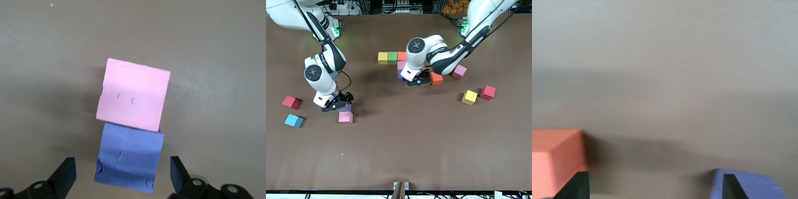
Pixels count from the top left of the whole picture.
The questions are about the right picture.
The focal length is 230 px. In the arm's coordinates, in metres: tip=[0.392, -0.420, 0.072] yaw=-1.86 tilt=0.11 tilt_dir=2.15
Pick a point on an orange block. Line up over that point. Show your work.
Orange block: at (534, 167)
Going straight down, the gripper lands at: (666, 144)
Gap right in the picture ≈ -0.109 m
Gap up in the picture ≈ 0.000 m
Picture right, in the arm's axes = (cos(yaw), sin(yaw)) = (cos(-1.86), sin(-1.86)) = (-0.285, -0.958)
Picture up, in the arm's axes = (-sin(yaw), cos(yaw)) = (0.958, -0.285)
Move = gap right × picture right + gap up × picture up = -0.109 × (-0.285, -0.958) + 0.000 × (0.958, -0.285) = (0.031, 0.104) m
New position = tip + move = (0.392, -0.420) + (0.031, 0.104) = (0.423, -0.316) m
Distance to move = √(0.031² + 0.104²) = 0.109 m
Lined up before the move (within 0.02 m)? 0.109 ≥ 0.02, so no
